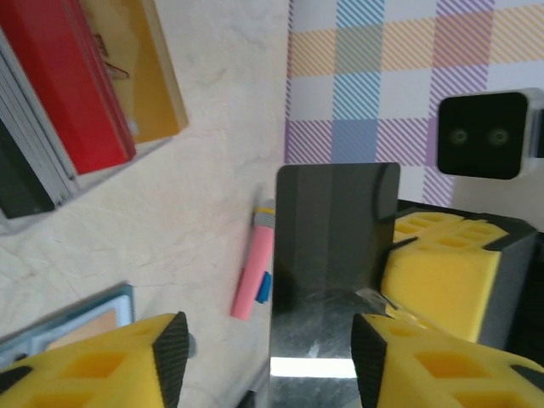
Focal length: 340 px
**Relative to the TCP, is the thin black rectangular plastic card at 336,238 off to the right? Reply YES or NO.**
YES

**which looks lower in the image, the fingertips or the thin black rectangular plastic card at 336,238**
the fingertips

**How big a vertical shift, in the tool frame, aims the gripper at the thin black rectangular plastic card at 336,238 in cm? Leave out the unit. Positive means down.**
-1.8

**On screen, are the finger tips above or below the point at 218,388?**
above

